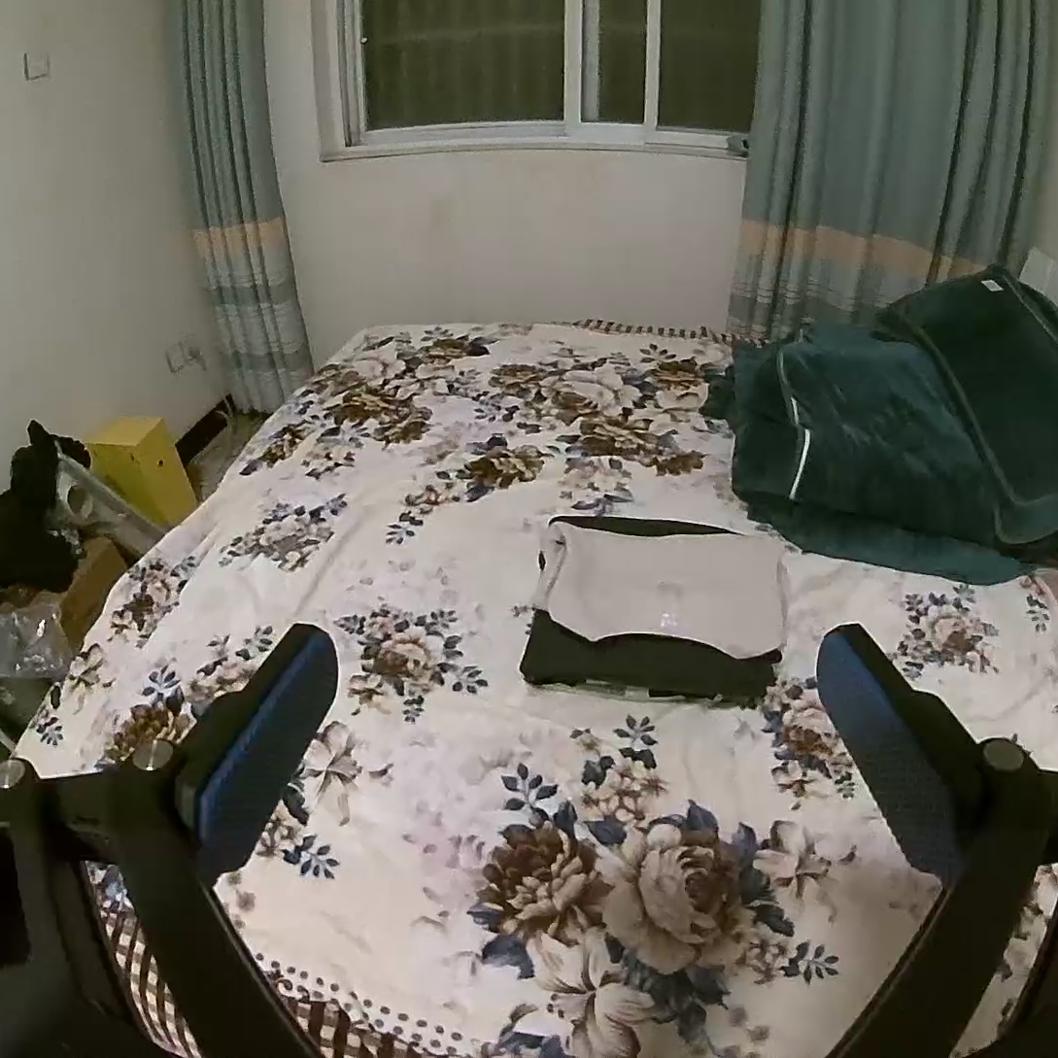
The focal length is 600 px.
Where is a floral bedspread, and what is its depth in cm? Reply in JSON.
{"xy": [485, 864], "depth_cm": 54.9}
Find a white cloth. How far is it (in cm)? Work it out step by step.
Location: (706, 587)
Edges: (542, 574), (784, 601)
Size in pixels = sqrt((784 - 542)^2 + (601 - 574)^2) = 244 px
Real size ≈ 30.6 cm
Depth = focal length * real size / size in pixels = 600 * 30.6 / 244 = 75.2 cm
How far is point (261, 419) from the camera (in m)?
2.185
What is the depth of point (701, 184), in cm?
158.1
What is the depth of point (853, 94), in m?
1.269
